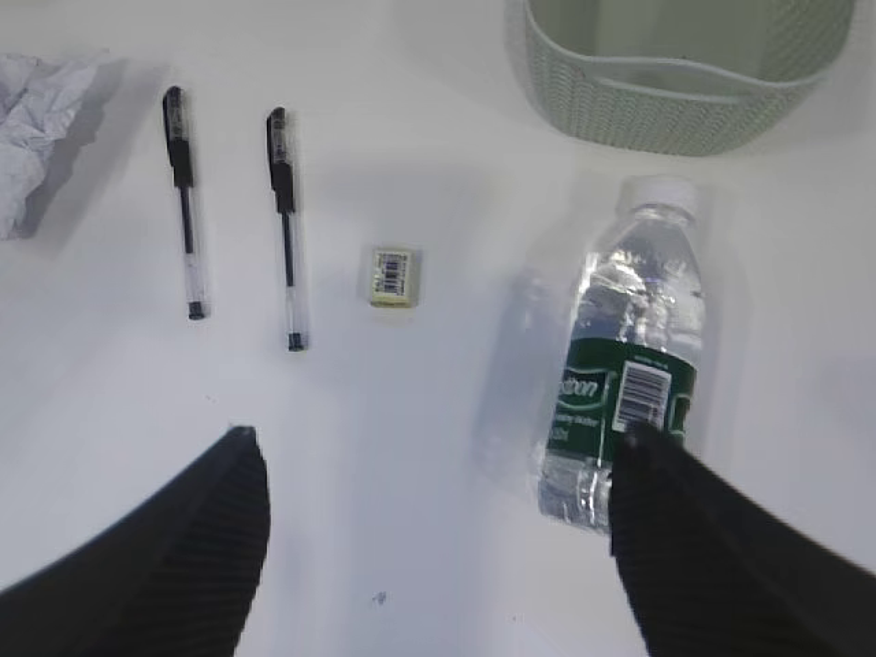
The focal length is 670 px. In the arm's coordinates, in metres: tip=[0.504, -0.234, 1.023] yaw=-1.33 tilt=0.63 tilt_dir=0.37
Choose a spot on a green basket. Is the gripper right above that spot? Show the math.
Green basket: pixel (659, 75)
Going straight down, the gripper lands at: (470, 440)
Offset right in the picture ~ 0.090 m
Offset up in the picture ~ 0.159 m
Picture right, in the arm's axes = (cos(yaw), sin(yaw)) = (cos(-1.33), sin(-1.33)) = (0.238, -0.971)
Picture up, in the arm's axes = (-sin(yaw), cos(yaw)) = (0.971, 0.238)
Move = offset right * picture right + offset up * picture up = 0.090 * (0.238, -0.971) + 0.159 * (0.971, 0.238) = (0.176, -0.050) m
New position = tip + move = (0.504, -0.234) + (0.176, -0.050) = (0.680, -0.284) m
Length of the move = sqrt(0.176**2 + (-0.050)**2) = 0.183 m
Lined up (within 0.02 m)? 0.183 >= 0.02, so no
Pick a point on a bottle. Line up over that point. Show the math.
Bottle: pixel (639, 318)
Going straight down, the gripper lands at: (470, 440)
Offset right in the picture ~ 0.080 m
Offset up in the picture ~ 0.054 m
Picture right, in the arm's axes = (cos(yaw), sin(yaw)) = (cos(-1.33), sin(-1.33)) = (0.238, -0.971)
Picture up, in the arm's axes = (-sin(yaw), cos(yaw)) = (0.971, 0.238)
Move = offset right * picture right + offset up * picture up = 0.080 * (0.238, -0.971) + 0.054 * (0.971, 0.238) = (0.071, -0.065) m
New position = tip + move = (0.504, -0.234) + (0.071, -0.065) = (0.575, -0.299) m
Length of the move = sqrt(0.071**2 + (-0.065)**2) = 0.096 m
Lined up to begin with (within 0.02 m)? 0.096 >= 0.02, so no
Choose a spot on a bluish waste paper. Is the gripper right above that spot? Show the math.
Bluish waste paper: pixel (41, 95)
Going straight down, the gripper lands at: (470, 440)
Offset right in the picture ~ -0.243 m
Offset up in the picture ~ 0.200 m
Picture right, in the arm's axes = (cos(yaw), sin(yaw)) = (cos(-1.33), sin(-1.33)) = (0.238, -0.971)
Picture up, in the arm's axes = (-sin(yaw), cos(yaw)) = (0.971, 0.238)
Move = offset right * picture right + offset up * picture up = -0.243 * (0.238, -0.971) + 0.200 * (0.971, 0.238) = (0.136, 0.284) m
New position = tip + move = (0.504, -0.234) + (0.136, 0.284) = (0.640, 0.050) m
Length of the move = sqrt(0.136**2 + 0.284**2) = 0.315 m
Lined up (within 0.02 m)? 0.315 >= 0.02, so no
